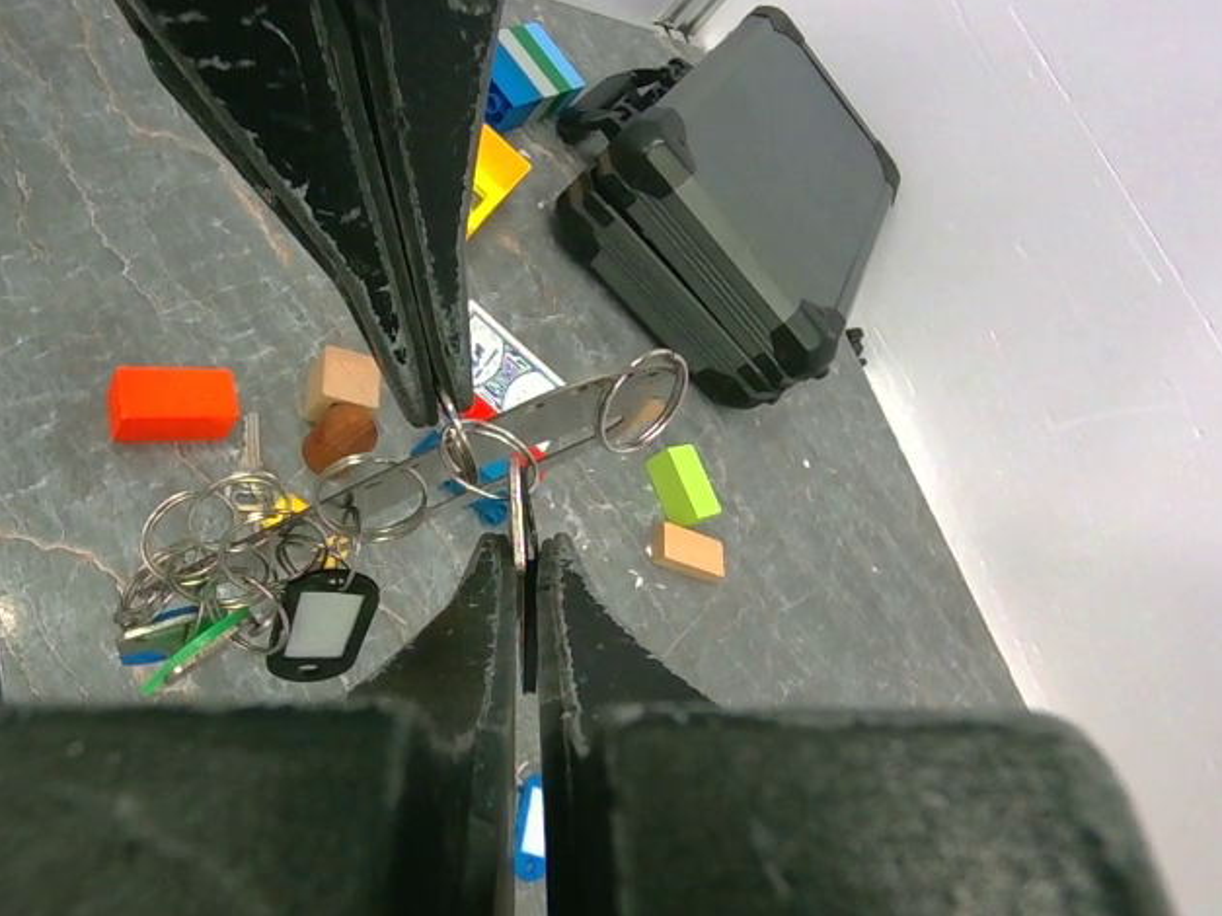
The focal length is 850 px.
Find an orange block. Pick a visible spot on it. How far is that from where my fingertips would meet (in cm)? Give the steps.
Where the fingertips would meet: at (530, 549), depth ≈ 15.0 cm
Orange block: at (174, 404), depth ≈ 37.2 cm
Ahead = object depth - fingertip depth = 37.2 - 15.0 = 22.2 cm
Right of the fingertips ≈ -16.0 cm
Down from the fingertips ≈ -3.9 cm
Distance = sqrt(ahead^2 + right^2 + down^2) = sqrt(22.2^2 + (-16.0)^2 + (-3.9)^2) = 27.6 cm
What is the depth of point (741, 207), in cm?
56.2
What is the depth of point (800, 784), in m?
0.032
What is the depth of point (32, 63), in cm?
43.1
